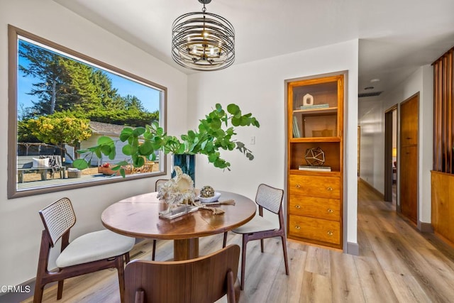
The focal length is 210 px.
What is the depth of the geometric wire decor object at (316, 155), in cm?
268.2
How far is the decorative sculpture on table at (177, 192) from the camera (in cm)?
141.2
